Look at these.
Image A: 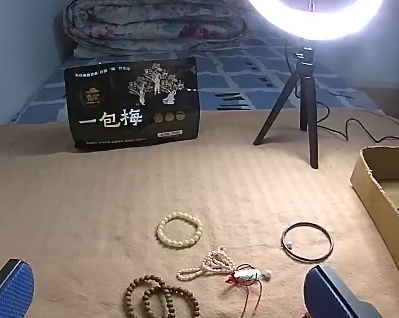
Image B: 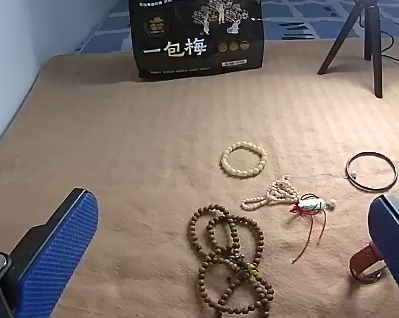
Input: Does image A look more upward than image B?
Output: Yes.
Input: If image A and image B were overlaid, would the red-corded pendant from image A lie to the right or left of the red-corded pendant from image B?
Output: Left.
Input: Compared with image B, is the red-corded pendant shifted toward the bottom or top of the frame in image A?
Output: Bottom.
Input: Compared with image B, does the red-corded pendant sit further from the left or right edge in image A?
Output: Right.
